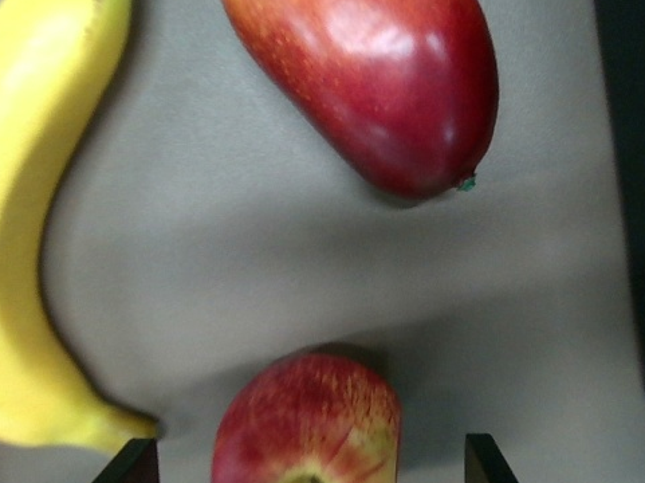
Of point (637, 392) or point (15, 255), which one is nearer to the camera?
point (15, 255)

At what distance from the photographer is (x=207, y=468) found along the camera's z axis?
0.764ft

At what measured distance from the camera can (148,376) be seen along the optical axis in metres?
0.23

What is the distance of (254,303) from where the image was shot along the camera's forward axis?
21.6 cm

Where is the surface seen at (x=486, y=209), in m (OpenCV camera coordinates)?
(0.065, -0.012, 0.205)

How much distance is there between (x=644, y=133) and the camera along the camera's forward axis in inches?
6.67

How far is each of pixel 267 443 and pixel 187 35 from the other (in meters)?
0.15

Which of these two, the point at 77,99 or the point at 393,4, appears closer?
the point at 393,4

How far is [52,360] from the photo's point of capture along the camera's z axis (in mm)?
208

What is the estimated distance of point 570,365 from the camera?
215mm

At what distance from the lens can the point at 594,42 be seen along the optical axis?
19.1cm

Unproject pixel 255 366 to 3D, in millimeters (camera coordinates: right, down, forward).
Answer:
(-28, 53, 222)

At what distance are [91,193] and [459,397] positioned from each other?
17.4 centimetres

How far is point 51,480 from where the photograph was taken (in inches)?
9.32

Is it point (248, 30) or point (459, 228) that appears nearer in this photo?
point (248, 30)

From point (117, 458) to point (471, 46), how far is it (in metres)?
0.15

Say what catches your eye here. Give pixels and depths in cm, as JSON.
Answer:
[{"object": "apple", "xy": [305, 462], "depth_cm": 16.2}]

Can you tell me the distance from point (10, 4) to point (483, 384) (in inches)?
8.72
